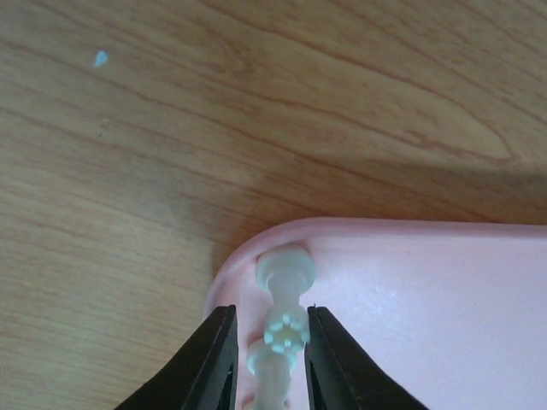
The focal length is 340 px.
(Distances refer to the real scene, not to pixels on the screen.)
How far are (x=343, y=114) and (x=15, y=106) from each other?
0.082m

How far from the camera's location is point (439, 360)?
12.3 centimetres

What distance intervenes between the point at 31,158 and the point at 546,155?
13.9 centimetres

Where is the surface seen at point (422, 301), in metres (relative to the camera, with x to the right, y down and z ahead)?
(0.050, 0.031, 0.110)

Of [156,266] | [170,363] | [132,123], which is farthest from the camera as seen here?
[156,266]

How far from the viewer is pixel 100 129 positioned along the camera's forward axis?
85 mm

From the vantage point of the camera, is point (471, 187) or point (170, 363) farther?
point (471, 187)

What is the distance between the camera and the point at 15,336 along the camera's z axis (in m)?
0.119

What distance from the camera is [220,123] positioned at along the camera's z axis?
0.085m

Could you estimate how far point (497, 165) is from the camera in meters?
0.091

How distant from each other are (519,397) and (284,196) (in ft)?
0.428

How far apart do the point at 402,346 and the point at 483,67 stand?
0.304ft

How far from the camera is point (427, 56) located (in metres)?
0.078

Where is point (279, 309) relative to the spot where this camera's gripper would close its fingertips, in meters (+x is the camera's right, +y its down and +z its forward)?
(0.002, -0.009, -0.011)

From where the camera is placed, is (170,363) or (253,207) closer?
(170,363)

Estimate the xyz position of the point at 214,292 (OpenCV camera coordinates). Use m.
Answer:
(-0.016, 0.025, 0.099)

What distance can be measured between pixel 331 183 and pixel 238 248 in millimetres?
32

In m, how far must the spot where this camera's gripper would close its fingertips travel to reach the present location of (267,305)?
0.013

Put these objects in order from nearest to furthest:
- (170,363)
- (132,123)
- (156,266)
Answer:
(170,363), (132,123), (156,266)

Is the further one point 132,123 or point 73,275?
point 73,275

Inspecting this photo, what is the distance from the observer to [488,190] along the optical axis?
94 mm

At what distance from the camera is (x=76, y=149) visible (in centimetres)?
8.8

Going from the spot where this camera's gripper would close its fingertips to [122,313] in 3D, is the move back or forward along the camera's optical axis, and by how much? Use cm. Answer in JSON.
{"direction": "forward", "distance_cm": 1.9}

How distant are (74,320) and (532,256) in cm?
15.2

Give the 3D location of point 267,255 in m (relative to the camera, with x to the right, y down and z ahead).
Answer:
(-0.001, 0.014, 0.094)

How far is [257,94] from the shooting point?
8.2 centimetres

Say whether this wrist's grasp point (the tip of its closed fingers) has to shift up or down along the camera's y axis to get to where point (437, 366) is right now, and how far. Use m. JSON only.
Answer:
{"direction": "down", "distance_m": 0.026}
